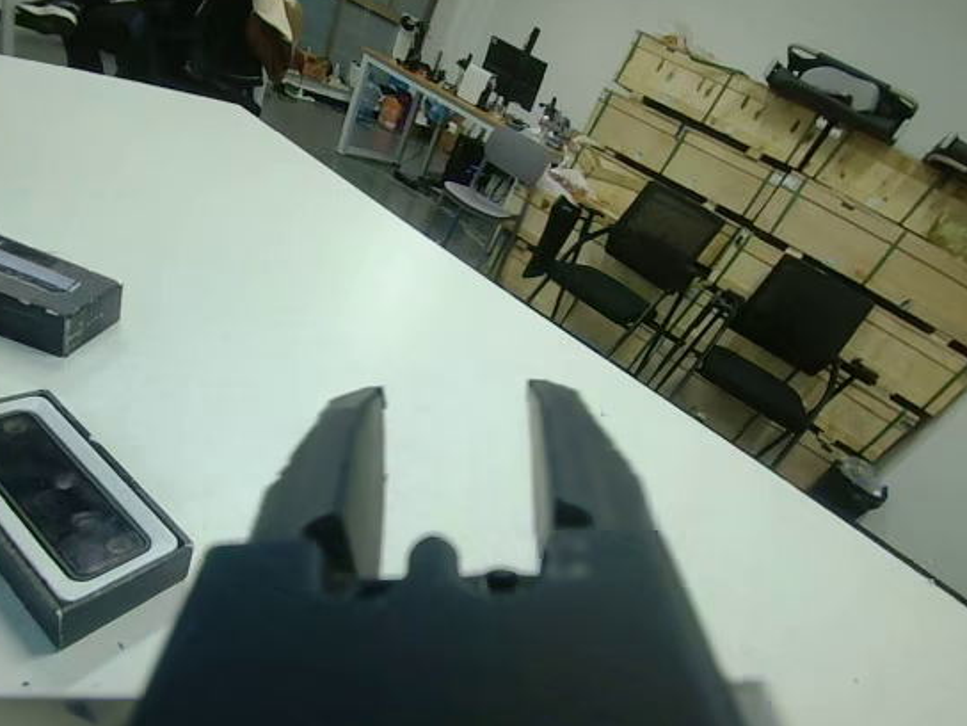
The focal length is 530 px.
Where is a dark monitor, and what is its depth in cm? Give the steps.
Pixel: (519, 72)
Edge pixels: (484, 61), (539, 86)
Span in pixels = sqrt((539 - 484)^2 + (86 - 61)^2) = 60 px
True span: about 40.7 cm
Depth = focal length * true span / span in pixels = 530 * 40.7 / 60 = 359.5 cm
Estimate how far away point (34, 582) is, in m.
0.17
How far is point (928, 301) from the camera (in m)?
2.10
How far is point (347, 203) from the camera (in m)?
0.70
